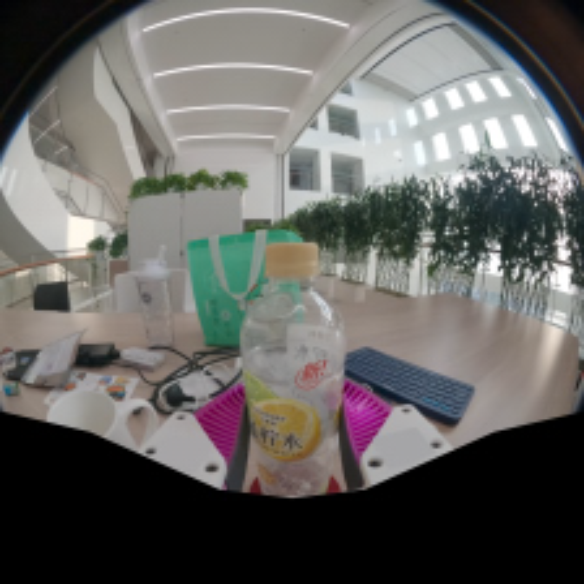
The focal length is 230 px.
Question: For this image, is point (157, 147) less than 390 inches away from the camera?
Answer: yes

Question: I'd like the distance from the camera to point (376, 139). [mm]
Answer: 4979 millimeters

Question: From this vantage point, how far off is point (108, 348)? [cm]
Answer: 32.8 centimeters

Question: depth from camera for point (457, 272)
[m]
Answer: 1.894 meters

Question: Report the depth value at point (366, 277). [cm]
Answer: 335.0 centimeters

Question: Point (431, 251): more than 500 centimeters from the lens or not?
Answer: no

